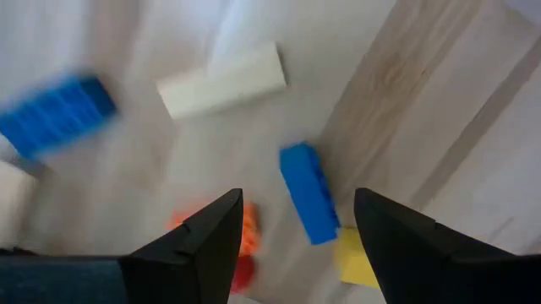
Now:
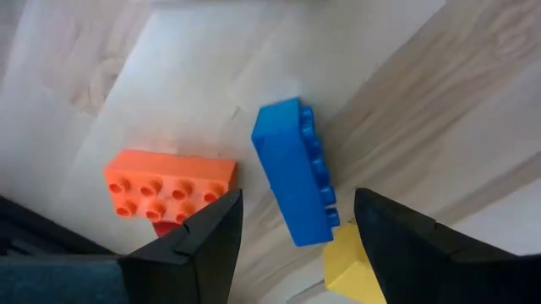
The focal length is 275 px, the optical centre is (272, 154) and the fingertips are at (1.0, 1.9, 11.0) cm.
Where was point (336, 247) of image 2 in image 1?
[340, 244]
